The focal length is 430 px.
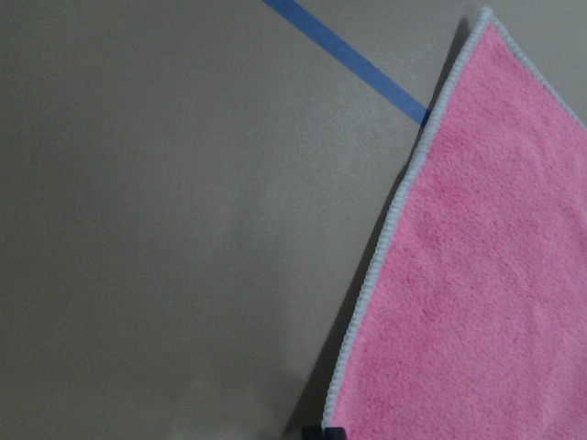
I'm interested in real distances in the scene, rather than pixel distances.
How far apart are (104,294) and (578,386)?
10.21 inches

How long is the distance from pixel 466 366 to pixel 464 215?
7.4 cm

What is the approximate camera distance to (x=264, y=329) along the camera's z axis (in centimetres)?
16.6

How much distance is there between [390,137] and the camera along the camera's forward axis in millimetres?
201

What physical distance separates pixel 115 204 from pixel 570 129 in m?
0.265

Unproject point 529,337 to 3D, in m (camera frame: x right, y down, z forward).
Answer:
(0.127, 0.063, 0.229)

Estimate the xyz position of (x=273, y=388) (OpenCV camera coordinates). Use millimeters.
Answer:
(-8, 65, 166)

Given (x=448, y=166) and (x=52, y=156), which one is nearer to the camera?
(x=52, y=156)

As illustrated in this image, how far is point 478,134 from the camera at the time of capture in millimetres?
222

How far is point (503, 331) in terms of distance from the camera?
0.723 feet

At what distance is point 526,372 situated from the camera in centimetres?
22.6

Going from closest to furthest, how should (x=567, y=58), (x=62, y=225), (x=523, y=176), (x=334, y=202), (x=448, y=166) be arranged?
(x=62, y=225) → (x=334, y=202) → (x=448, y=166) → (x=523, y=176) → (x=567, y=58)

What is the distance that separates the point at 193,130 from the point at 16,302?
8.2cm

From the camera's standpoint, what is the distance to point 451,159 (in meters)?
0.211

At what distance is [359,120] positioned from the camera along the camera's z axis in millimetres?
193

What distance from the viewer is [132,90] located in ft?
0.498

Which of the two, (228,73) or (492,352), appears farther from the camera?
(492,352)

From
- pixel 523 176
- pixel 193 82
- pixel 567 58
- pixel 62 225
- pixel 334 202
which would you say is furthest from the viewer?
pixel 567 58

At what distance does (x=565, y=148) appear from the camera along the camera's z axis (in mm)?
258

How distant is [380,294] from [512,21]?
0.184m

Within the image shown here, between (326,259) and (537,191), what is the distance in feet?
0.469

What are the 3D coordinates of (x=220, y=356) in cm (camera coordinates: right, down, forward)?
(-2.7, 5.0, 15.8)

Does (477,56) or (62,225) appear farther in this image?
(477,56)
